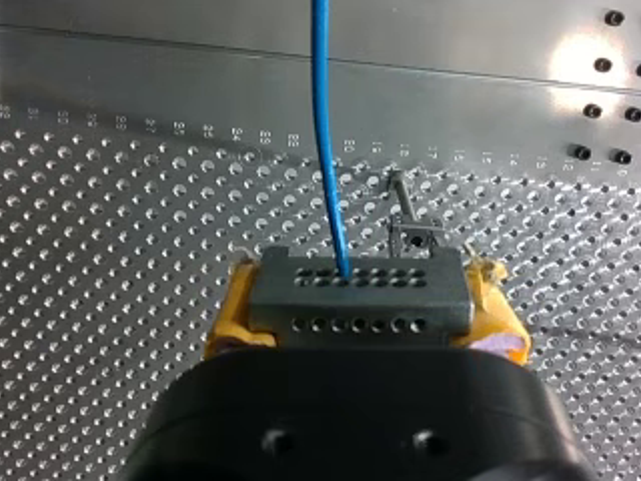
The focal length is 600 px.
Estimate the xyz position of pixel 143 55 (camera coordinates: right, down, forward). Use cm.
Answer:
(-12.5, -13.1, 44.2)

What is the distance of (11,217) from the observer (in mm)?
491

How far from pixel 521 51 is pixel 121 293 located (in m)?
0.36

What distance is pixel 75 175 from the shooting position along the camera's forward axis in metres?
0.47

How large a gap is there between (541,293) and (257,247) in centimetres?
23.6

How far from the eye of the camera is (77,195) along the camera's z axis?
1.578 ft

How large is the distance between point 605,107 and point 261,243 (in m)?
0.28

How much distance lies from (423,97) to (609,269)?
0.21 metres

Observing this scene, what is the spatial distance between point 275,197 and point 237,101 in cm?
7.6

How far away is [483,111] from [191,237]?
24.5 centimetres

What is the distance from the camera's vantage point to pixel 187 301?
50.7 centimetres

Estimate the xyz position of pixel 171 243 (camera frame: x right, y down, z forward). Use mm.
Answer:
(-118, 3, 489)

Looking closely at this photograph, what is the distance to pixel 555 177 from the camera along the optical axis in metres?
0.45

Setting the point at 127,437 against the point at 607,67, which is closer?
the point at 607,67

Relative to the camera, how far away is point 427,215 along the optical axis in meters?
0.47

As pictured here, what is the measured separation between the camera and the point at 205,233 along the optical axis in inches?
19.11

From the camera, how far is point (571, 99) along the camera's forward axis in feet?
1.42

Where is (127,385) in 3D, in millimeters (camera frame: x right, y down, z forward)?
(-168, 127, 539)

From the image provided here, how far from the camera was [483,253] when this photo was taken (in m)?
0.48

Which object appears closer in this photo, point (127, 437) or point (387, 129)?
point (387, 129)

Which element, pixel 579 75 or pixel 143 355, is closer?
pixel 579 75
